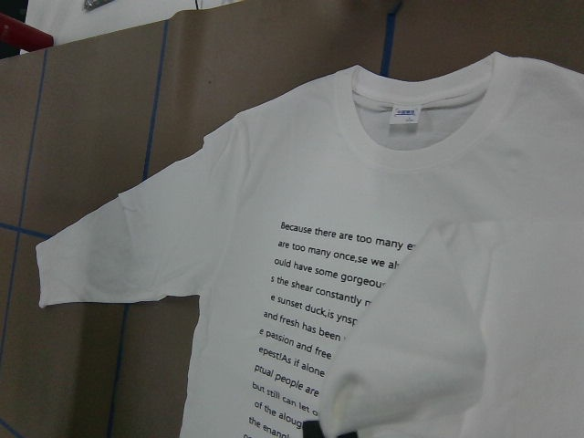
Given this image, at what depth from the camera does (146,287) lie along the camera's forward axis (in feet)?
2.156

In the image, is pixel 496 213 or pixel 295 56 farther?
pixel 295 56

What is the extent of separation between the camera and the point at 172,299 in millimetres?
625

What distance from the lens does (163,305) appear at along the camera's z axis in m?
0.634

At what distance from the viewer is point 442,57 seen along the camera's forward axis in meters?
0.441

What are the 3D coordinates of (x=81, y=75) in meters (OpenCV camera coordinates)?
(-0.414, -0.279, 0.824)

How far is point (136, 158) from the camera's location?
706 millimetres

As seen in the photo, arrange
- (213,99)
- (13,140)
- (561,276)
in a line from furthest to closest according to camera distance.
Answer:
(13,140) > (213,99) > (561,276)

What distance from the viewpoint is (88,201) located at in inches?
30.23

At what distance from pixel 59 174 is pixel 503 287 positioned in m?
0.806

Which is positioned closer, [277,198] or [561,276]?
[561,276]

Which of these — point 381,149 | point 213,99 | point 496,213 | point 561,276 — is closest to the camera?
point 561,276

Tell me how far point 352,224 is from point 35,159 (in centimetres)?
75.4

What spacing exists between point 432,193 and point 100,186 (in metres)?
0.584

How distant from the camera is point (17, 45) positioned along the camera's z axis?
102.6 centimetres

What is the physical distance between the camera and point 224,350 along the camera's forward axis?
1.833 ft

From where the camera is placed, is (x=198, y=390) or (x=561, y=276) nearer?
(x=561, y=276)

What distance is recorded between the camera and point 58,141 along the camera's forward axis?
0.846 meters

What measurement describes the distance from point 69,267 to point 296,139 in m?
0.522

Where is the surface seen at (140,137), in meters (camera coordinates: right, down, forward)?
(-0.254, -0.134, 0.705)

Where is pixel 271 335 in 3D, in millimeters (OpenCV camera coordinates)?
(-27, 145, 520)

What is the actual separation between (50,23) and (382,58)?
3.304 feet

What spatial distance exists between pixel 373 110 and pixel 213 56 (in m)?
0.285
